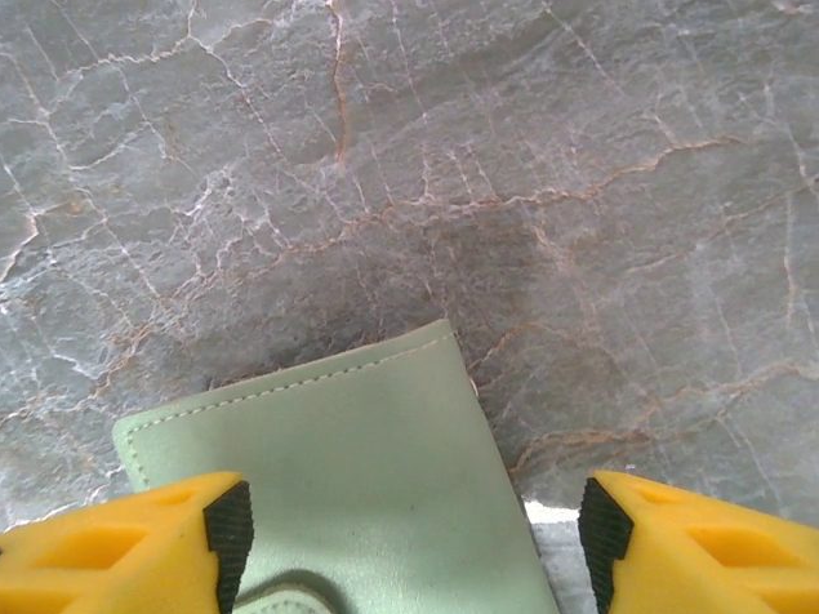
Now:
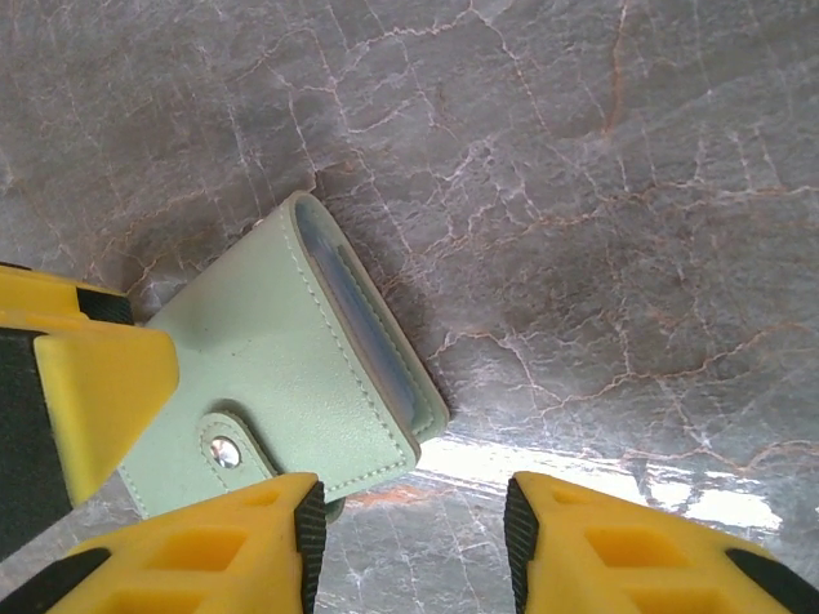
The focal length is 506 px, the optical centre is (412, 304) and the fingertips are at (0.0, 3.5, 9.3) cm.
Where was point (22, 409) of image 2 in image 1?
out of view
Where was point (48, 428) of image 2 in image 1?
out of view
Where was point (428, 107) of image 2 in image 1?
[158, 139]
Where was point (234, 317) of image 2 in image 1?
out of view
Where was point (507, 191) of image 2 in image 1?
[252, 222]
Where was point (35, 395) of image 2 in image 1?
out of view
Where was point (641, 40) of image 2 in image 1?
[358, 68]
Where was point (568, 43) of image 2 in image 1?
[291, 70]
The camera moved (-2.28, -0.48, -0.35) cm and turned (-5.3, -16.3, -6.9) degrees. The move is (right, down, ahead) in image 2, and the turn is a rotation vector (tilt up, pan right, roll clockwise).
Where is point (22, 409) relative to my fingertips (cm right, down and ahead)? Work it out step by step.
Same point in image 1: out of view, so can't triangulate
Estimated depth ≈ 9.0 cm
Right of the camera = (x − centre x) × depth ÷ focal length = (22 − 412) × 9.0 ÷ 506 = -6.9 cm
Down from the camera = (y − centre y) × depth ÷ focal length = (409 − 304) × 9.0 ÷ 506 = 1.9 cm
Offset = (right, down, depth) − fingertips = (-6.9, 1.9, 9.0) − (0.0, 3.5, 9.3) = (-6.9, -1.6, -0.3) cm
If I closed now, would that point be between the fingertips? no
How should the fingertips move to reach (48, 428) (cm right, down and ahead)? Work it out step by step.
Same point in image 1: out of view, so can't triangulate
Estimated depth ≈ 9.3 cm
Right of the camera = (x − centre x) × depth ÷ focal length = (48 − 412) × 9.3 ÷ 506 = -6.7 cm
Down from the camera = (y − centre y) × depth ÷ focal length = (428 − 304) × 9.3 ÷ 506 = 2.3 cm
Offset = (right, down, depth) − fingertips = (-6.7, 2.3, 9.3) − (0.0, 3.5, 9.3) = (-6.7, -1.2, 0.0) cm
If I closed now, would that point be between the fingertips? no
